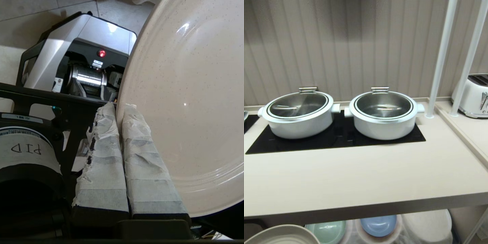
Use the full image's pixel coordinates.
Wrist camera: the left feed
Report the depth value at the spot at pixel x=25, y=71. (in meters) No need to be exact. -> 0.84 meters
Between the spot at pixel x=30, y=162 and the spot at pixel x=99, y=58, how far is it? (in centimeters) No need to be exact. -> 79 centimeters
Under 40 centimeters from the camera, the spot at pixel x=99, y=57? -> no
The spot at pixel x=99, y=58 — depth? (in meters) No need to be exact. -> 0.90 meters
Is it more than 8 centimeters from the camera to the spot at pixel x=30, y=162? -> yes
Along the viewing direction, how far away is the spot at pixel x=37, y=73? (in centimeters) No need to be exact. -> 82 centimeters
